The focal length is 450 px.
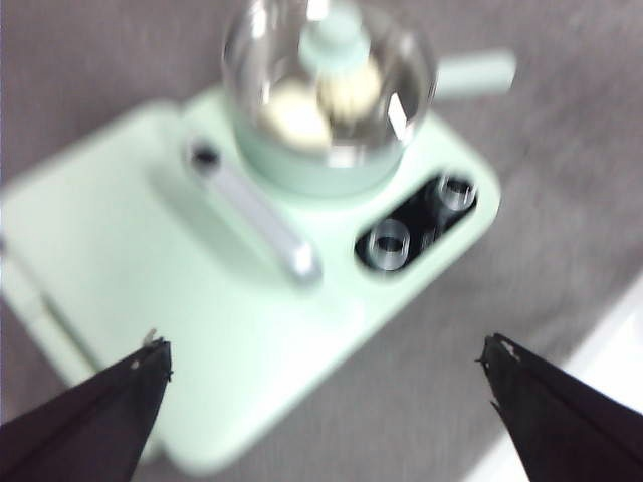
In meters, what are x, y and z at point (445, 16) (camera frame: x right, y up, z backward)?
(0.140, 0.271, -0.552)

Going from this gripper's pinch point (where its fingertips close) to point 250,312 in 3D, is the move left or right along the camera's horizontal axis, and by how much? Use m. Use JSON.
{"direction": "left", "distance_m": 0.056}

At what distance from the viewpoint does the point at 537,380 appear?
95 mm

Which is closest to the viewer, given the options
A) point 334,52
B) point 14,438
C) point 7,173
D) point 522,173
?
point 14,438

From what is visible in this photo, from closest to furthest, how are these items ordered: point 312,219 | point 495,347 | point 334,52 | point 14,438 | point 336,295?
point 14,438
point 495,347
point 334,52
point 336,295
point 312,219

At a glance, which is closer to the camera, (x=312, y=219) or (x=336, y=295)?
(x=336, y=295)

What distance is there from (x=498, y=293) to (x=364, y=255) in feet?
0.512

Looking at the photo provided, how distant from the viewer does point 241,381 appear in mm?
304

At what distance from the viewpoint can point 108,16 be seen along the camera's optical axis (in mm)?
497

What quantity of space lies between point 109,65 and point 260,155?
0.252m

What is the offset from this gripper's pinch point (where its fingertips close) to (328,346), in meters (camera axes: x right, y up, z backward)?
(-0.002, -0.044, -0.196)

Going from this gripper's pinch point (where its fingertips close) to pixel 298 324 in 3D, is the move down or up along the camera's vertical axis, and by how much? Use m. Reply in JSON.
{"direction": "down", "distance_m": 0.029}

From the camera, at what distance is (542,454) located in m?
0.096

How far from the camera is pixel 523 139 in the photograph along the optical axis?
0.505m

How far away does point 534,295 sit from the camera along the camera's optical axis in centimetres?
44.4

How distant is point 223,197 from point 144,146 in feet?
0.303

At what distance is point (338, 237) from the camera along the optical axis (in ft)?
1.248

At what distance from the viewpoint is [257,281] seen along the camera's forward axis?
32.5 centimetres

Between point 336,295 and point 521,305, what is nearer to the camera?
point 336,295

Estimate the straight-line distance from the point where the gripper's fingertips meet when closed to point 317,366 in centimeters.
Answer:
20.0

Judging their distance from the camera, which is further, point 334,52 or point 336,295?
point 336,295

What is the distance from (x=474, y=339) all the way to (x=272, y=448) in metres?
0.203

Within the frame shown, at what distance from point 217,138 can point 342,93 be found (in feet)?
0.410

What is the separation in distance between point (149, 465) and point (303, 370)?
16.1 centimetres

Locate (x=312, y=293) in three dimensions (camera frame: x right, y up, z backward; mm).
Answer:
(-12, -38, -327)

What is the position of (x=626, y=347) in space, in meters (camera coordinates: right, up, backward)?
(0.283, -0.102, -0.437)

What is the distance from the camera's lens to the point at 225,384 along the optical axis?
0.303m
